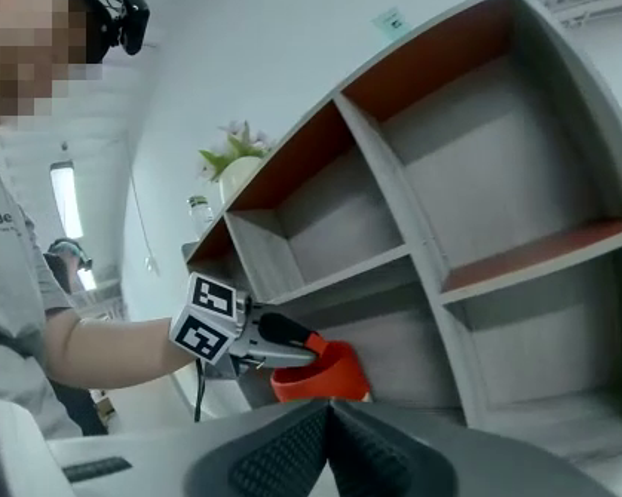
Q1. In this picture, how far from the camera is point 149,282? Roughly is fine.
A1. Around 64 inches.

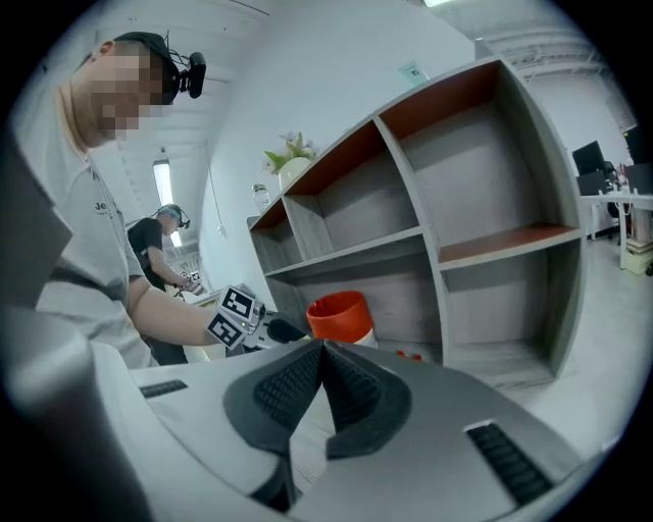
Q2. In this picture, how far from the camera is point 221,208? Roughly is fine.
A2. Around 49 inches.

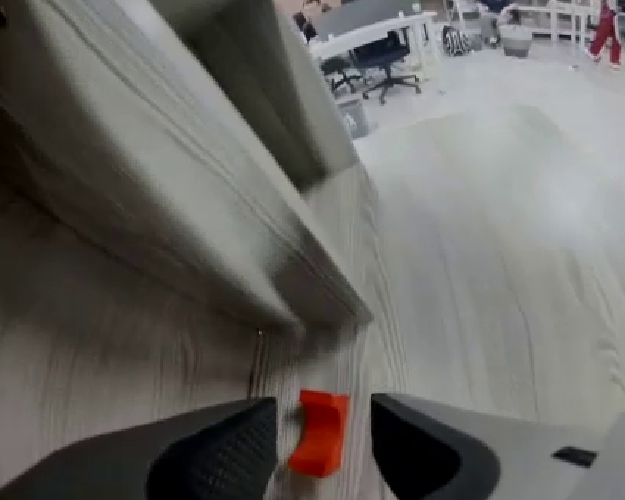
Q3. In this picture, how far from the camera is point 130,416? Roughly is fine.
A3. Around 4 inches.

